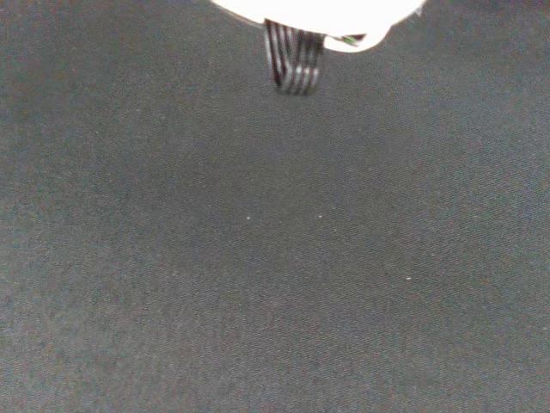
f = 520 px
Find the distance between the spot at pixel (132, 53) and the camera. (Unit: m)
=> Around 0.217 metres.
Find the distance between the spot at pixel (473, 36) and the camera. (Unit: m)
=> Around 0.221 metres.
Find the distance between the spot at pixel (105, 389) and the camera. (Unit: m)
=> Around 0.207 metres.
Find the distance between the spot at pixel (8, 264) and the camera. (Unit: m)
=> Around 0.210 metres.
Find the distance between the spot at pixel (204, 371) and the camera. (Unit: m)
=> Around 0.210 metres.
